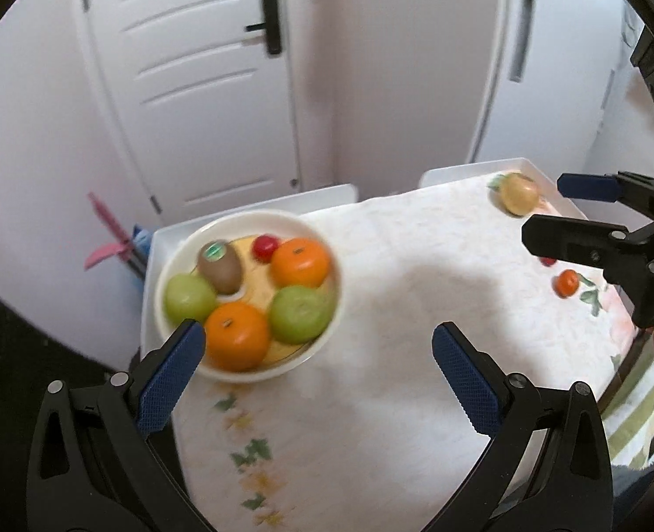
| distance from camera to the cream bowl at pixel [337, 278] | 25.9 centimetres |
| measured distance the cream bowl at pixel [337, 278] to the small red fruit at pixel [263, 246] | 8.7 centimetres |
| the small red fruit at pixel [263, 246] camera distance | 28.3 centimetres |
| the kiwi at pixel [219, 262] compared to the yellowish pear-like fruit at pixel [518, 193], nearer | The kiwi |
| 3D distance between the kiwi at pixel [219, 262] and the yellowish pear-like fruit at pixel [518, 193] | 40.5 centimetres |
